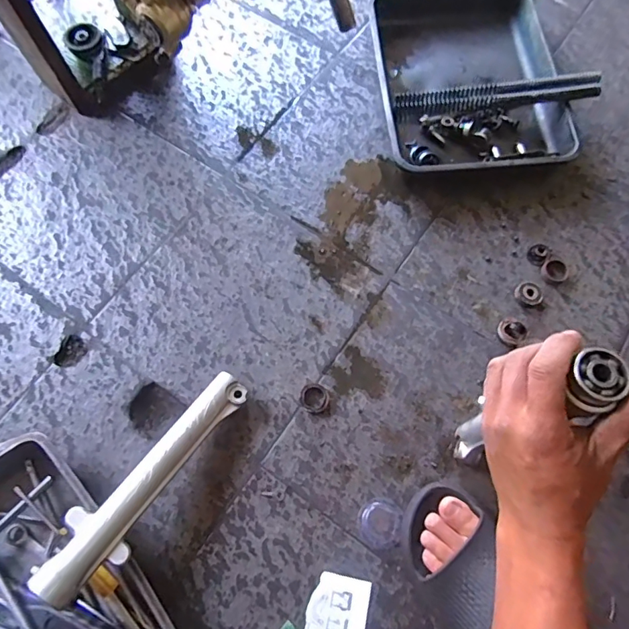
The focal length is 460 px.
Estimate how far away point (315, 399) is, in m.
0.58
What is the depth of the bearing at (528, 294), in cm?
62.7
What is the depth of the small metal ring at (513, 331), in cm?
60.7
